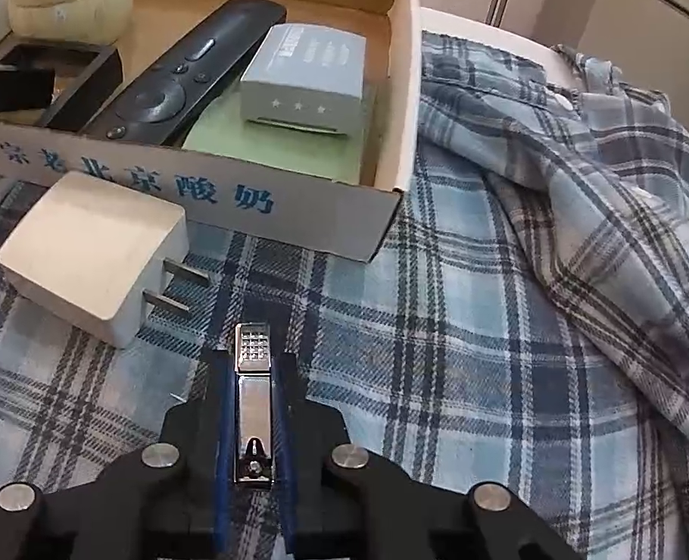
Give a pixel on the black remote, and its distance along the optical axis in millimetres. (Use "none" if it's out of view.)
(x=185, y=74), 182 millimeters
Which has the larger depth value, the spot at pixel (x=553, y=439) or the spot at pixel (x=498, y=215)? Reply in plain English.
The spot at pixel (x=498, y=215), by depth.
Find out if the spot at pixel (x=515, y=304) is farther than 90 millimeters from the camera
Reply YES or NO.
YES
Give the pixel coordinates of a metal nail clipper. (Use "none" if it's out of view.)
(x=254, y=415)
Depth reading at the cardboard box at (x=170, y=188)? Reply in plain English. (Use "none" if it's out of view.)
It's roughly 143 millimeters from the lens.
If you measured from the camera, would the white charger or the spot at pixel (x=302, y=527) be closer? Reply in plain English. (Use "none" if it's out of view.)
The spot at pixel (x=302, y=527) is in front.
